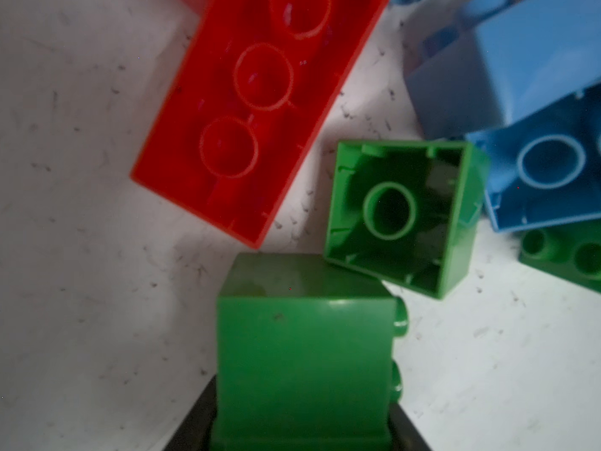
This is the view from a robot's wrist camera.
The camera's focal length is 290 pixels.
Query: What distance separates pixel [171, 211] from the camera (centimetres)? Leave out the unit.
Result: 8.5
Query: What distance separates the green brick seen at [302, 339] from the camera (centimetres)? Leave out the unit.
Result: 6.3
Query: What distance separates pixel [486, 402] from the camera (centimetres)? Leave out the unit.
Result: 10.6
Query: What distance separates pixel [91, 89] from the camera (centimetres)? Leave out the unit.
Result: 7.7
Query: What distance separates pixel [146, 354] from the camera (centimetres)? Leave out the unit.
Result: 9.2
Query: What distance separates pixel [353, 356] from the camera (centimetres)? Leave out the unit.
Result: 6.4
